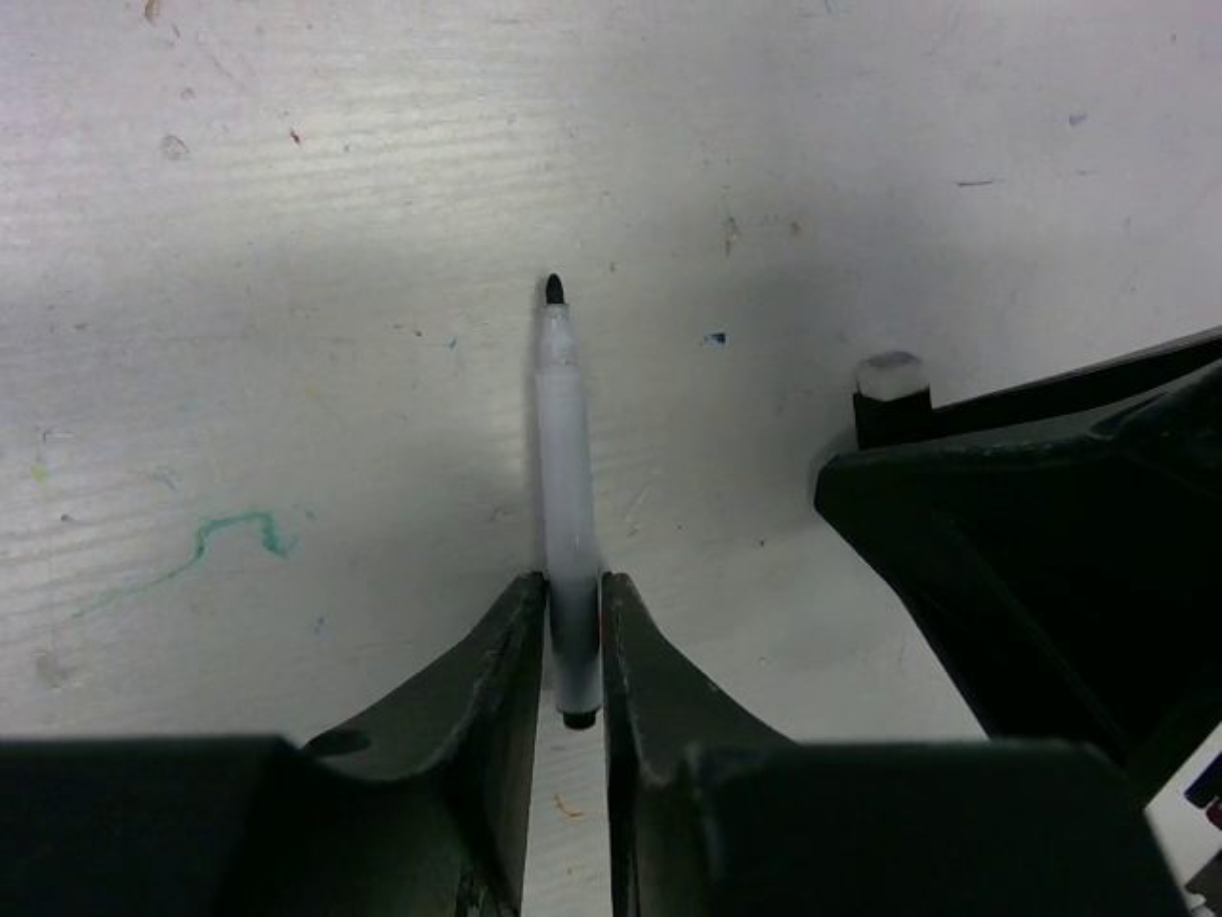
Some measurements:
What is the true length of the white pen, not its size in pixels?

Roughly 92mm.

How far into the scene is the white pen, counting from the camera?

That's 147mm.

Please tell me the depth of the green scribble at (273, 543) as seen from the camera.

Approximately 131mm.

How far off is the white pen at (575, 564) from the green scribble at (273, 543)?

Around 55mm.

